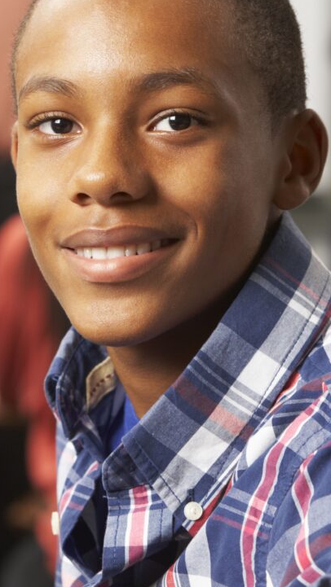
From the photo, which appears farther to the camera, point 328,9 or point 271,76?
point 328,9

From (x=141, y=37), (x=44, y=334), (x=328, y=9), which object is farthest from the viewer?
(x=328, y=9)

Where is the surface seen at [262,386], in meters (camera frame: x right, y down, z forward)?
(0.07, 0.06, 1.56)

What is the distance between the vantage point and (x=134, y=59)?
1.48 m

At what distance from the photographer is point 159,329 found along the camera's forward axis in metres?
1.56

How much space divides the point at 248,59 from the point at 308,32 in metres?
6.34

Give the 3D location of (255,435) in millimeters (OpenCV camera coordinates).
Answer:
(61, 96, 1512)

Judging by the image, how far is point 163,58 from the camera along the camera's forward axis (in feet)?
4.87

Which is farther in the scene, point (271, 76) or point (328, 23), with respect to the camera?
point (328, 23)

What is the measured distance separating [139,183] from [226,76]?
11cm

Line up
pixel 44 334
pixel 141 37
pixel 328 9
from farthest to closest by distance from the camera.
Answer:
pixel 328 9 → pixel 44 334 → pixel 141 37

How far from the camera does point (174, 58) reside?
4.88ft

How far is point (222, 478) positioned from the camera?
155 centimetres

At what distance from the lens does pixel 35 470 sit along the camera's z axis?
4.05m

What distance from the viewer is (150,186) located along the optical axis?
59.3 inches

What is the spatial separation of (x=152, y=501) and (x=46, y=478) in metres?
2.44

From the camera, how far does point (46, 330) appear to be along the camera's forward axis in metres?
4.34

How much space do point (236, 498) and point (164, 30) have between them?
1.04 ft

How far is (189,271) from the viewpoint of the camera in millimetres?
1547

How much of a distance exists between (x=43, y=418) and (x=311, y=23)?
407 cm

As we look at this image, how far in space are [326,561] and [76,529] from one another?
0.47m

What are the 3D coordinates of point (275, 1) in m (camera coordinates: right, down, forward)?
(0.08, -0.22, 1.66)
